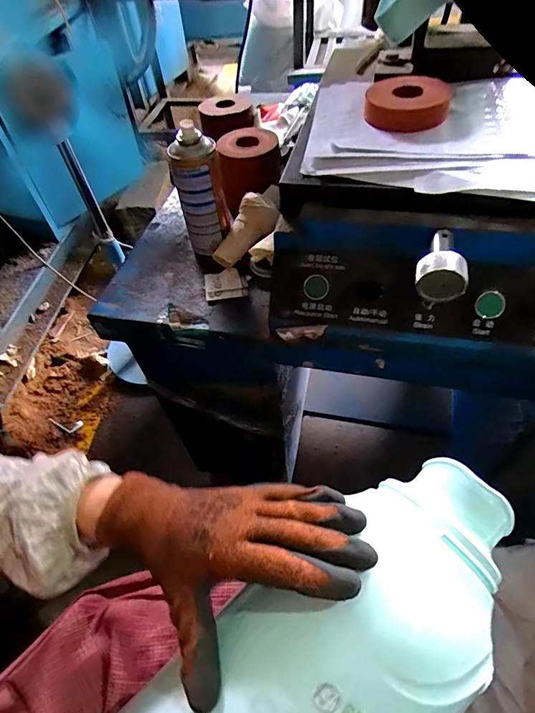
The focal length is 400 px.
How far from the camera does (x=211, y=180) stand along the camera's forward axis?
1.733ft

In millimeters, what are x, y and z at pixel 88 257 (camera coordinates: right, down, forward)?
(-700, -389, 1564)

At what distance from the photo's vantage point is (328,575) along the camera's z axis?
22.1 cm

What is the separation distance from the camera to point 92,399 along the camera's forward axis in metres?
1.331

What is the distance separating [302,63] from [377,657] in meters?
1.827

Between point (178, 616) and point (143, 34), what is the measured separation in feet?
7.063

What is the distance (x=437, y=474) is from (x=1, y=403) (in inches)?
53.04

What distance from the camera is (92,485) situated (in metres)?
0.299

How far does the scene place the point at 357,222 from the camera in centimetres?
43.4

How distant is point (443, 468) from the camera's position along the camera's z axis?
0.994 feet

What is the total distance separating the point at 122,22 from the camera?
4.979 ft

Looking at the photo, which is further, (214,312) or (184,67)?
(184,67)

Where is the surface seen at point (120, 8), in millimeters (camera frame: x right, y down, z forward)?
(-545, -1295, 1486)

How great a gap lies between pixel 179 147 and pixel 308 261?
0.742ft

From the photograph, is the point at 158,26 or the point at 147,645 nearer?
the point at 147,645

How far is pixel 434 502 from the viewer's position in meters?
0.279

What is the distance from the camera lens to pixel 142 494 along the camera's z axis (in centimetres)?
28.6

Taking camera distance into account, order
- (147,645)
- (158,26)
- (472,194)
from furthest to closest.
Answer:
(158,26) > (472,194) > (147,645)

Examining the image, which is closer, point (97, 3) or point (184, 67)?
point (97, 3)

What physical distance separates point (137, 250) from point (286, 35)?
6.141 ft

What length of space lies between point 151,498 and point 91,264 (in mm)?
1546

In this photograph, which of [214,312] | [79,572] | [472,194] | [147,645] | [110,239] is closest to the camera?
[79,572]

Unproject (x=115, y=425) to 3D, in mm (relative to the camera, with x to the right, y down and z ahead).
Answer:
(-473, 214, 1246)
